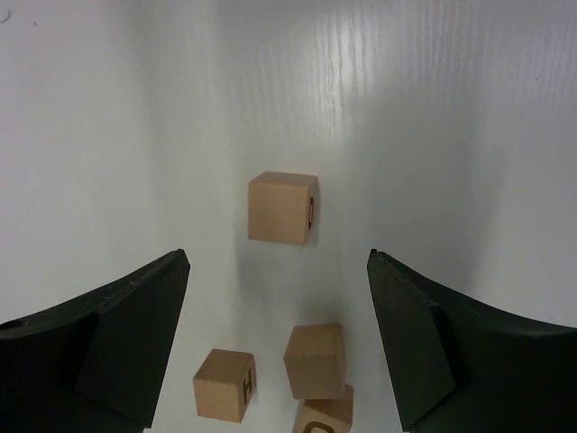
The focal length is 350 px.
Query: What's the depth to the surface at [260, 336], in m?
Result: 0.23 m
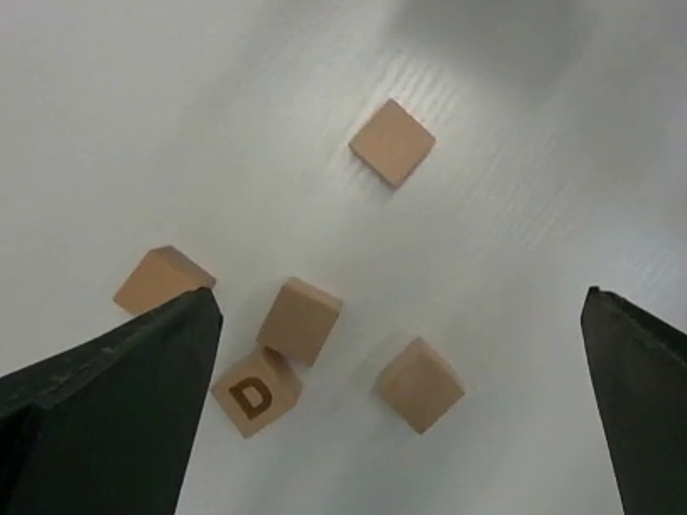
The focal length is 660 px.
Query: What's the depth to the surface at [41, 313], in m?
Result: 0.35 m
